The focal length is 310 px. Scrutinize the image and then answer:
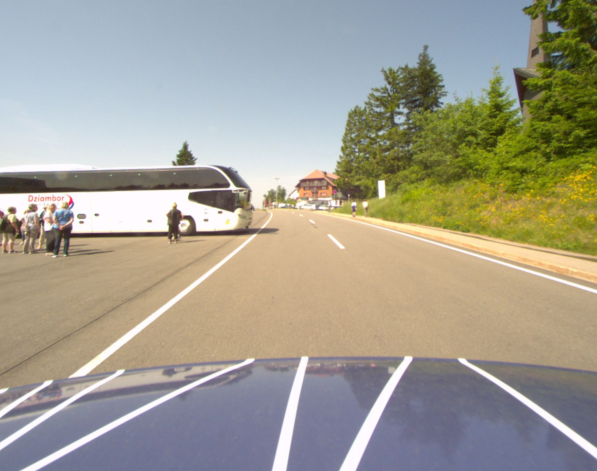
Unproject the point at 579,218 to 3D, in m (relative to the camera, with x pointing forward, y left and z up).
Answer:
(9.65, -9.06, 0.55)

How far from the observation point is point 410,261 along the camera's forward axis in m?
8.30

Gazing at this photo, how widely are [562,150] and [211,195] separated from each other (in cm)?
1579

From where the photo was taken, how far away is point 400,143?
143 feet

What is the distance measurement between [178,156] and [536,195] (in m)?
47.4

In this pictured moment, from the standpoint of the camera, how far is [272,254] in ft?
32.1

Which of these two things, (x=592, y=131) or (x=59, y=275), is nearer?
(x=59, y=275)

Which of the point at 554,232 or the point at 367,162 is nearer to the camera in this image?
the point at 554,232

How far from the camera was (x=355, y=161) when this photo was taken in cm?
5330

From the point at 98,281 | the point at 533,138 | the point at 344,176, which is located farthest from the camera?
the point at 344,176

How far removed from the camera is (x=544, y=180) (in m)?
12.4

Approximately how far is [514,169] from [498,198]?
1.71 metres

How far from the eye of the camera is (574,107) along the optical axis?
1186cm

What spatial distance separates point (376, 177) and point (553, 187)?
3780cm

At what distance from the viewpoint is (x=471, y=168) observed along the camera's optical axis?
17881mm

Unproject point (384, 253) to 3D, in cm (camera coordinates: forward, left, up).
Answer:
(964, -271, -53)

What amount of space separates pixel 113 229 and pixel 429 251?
14.0m

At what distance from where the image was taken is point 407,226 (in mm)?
17825

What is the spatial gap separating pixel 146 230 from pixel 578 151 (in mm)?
19102

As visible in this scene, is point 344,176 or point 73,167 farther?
point 344,176

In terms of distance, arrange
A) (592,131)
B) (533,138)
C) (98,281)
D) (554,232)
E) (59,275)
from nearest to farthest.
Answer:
1. (98,281)
2. (59,275)
3. (554,232)
4. (592,131)
5. (533,138)

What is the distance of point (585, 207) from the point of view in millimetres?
9926

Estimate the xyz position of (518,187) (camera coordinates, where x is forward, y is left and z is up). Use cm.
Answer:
(1373, -1013, 222)
